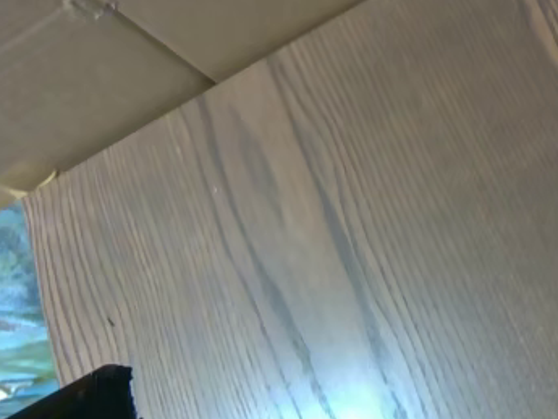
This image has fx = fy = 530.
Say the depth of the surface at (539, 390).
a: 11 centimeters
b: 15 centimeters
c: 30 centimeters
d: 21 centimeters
c
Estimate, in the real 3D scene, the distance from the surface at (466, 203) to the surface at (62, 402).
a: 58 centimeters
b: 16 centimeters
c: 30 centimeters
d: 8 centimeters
c
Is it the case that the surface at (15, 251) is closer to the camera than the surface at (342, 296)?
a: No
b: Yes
a
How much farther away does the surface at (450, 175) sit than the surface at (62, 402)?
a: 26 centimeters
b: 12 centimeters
a
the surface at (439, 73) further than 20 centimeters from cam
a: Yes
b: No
a
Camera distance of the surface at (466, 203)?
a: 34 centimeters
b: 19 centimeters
a
